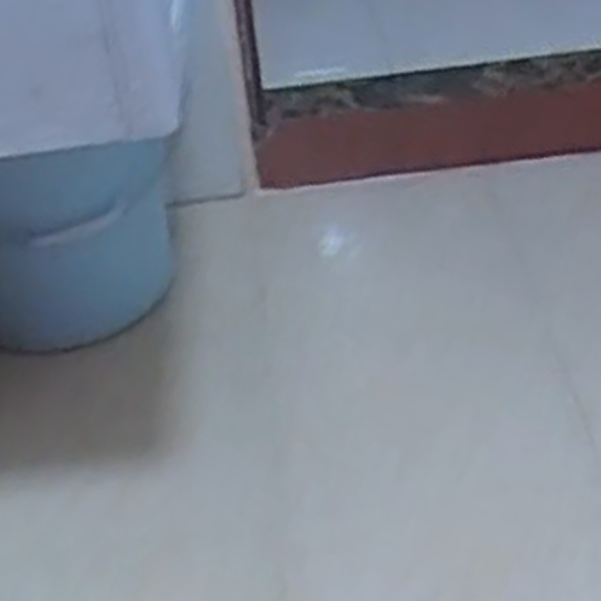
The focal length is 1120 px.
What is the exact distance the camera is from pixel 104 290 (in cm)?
128.6

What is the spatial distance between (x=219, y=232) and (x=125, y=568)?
0.563 metres

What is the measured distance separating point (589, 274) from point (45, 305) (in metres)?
0.606

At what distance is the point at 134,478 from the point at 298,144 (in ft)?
2.449

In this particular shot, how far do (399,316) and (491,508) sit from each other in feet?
0.833

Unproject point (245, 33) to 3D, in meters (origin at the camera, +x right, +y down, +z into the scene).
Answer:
(-0.074, -0.354, 1.532)

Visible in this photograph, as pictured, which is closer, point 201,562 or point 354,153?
point 201,562

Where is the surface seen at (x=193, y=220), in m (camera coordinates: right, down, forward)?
(-0.137, -0.101, 1.444)

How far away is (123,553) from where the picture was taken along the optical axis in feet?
3.256

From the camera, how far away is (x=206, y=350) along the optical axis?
1.248 meters

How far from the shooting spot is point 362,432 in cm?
106.9

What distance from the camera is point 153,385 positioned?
1210 mm

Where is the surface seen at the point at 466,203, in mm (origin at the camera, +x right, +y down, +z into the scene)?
(205, -118, 1400)

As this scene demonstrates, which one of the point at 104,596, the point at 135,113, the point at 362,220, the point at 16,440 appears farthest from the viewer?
the point at 362,220

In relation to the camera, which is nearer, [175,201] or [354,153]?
[175,201]

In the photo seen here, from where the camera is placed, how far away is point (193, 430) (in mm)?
1098

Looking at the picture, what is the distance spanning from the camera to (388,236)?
133.0 cm

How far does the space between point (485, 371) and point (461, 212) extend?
31.4 cm

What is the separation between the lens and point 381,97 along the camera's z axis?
1.702 meters

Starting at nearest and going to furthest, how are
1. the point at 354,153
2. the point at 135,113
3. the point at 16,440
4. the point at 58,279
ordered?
the point at 135,113 → the point at 16,440 → the point at 58,279 → the point at 354,153

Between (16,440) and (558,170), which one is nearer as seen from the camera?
(16,440)

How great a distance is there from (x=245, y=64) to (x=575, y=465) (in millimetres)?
768

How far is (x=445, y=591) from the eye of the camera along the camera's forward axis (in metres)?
0.959
